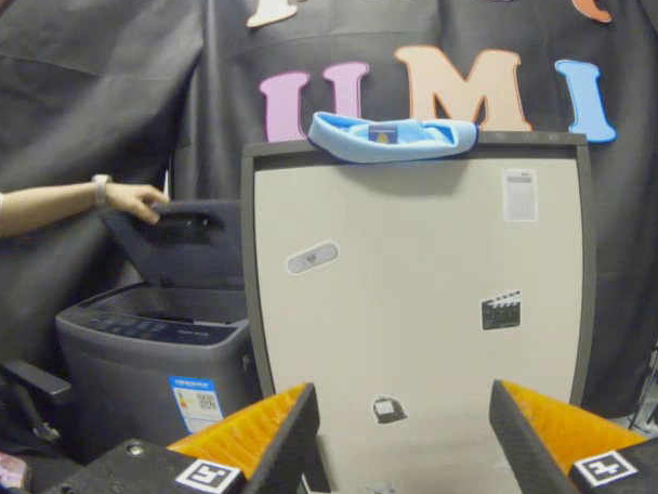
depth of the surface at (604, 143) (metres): 0.681
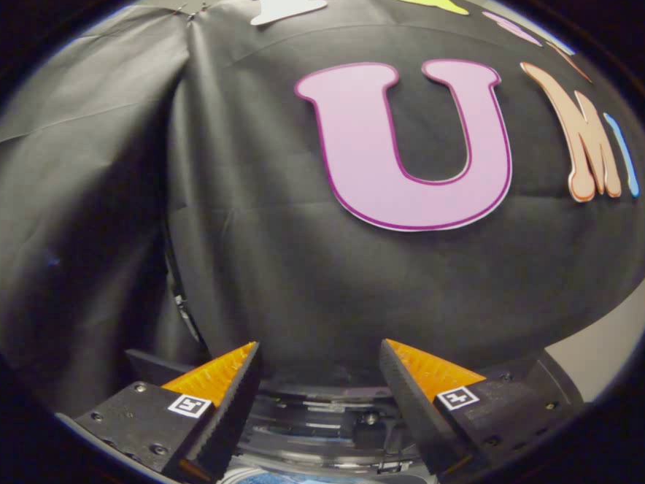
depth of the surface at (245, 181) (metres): 0.320
